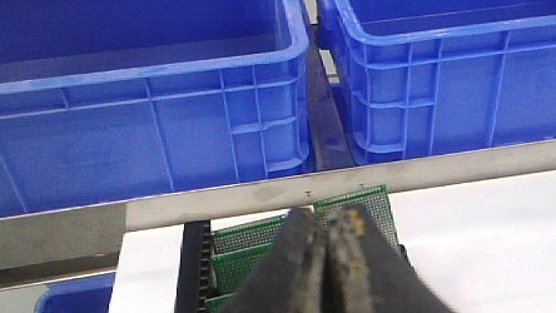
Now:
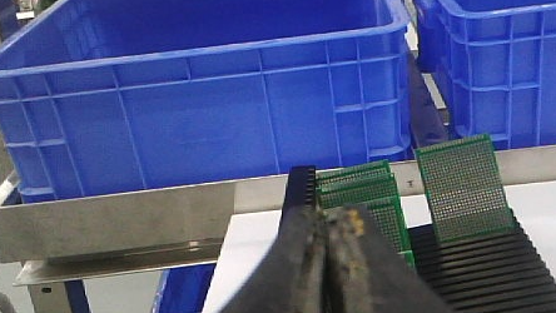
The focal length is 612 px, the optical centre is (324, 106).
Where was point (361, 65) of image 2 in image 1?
[258, 90]
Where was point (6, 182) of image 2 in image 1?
out of view
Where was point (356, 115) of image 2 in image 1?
[253, 135]
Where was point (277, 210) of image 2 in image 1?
[176, 226]
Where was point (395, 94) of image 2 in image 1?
[293, 112]
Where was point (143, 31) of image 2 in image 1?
[10, 1]
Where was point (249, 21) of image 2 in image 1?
out of view
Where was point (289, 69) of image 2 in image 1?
[180, 94]
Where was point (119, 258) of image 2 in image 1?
[4, 274]
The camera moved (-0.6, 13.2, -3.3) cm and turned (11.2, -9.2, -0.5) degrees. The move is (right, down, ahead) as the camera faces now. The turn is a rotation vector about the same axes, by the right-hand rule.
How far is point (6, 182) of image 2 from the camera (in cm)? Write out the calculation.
Same point in image 1: out of view, so can't triangulate
Estimated depth ≈ 68.5 cm
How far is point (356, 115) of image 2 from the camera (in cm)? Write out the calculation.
Same point in image 1: (253, 135)
Lens distortion: small
Corrected for the turn = (253, 135) rotated by (-11.2, 9.2, 0.5) degrees = (351, 257)
Parallax in y = 257 − 115 = 142 px
Pixels from centre = 257 − 106 = 151 px
Depth = (focal length × move down − pixels from centre × move ahead) ÷ parallax = (612 × 13.2 − 151 × (-3.3)) ÷ 142 = (8078.4 − (-498.3)) ÷ 142 = 8576.7 ÷ 142 = 60.4 cm
